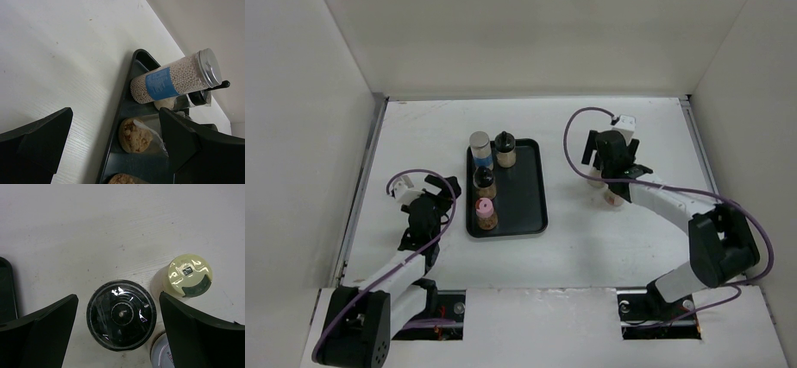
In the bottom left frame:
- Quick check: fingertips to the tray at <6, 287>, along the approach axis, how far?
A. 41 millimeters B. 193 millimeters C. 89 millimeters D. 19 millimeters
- C
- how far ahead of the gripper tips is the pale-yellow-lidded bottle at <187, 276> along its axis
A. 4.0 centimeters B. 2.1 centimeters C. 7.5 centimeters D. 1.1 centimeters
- B
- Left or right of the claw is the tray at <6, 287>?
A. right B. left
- B
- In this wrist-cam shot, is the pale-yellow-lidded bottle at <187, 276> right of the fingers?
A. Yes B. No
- A
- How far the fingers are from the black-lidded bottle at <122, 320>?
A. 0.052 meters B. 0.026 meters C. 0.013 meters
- B
